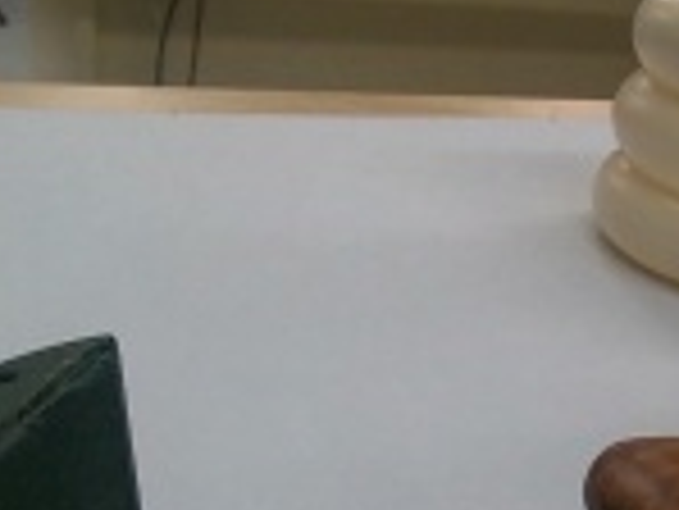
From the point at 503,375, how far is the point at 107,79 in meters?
1.440

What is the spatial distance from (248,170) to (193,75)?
4.194ft

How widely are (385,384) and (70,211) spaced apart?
5.41 inches

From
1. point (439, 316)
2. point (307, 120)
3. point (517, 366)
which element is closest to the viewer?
point (517, 366)

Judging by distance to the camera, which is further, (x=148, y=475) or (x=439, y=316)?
(x=439, y=316)

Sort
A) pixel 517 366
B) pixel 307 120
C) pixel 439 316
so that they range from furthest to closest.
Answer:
1. pixel 307 120
2. pixel 439 316
3. pixel 517 366

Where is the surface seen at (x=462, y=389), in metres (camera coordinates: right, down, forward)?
(0.035, 0.038, 0.275)

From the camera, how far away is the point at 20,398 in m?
0.082

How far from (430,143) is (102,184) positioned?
157 mm

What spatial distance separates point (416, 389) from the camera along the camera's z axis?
273 mm

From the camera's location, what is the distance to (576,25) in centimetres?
174.3

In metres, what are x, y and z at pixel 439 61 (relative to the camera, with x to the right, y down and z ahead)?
(0.178, -0.329, 1.729)

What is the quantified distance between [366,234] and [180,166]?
0.271 feet

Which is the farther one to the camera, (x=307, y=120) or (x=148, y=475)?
(x=307, y=120)

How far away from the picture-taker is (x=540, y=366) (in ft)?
0.954

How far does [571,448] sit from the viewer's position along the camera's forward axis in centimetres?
25.3

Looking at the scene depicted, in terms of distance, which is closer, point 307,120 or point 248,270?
point 248,270

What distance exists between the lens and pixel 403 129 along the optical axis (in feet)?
1.571

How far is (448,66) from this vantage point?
5.686 ft

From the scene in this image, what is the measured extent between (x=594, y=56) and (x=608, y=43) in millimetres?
34

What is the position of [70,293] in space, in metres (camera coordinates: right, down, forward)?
(-0.075, 0.012, 0.301)

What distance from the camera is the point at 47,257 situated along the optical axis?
0.322 metres

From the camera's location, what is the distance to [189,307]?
0.301 m
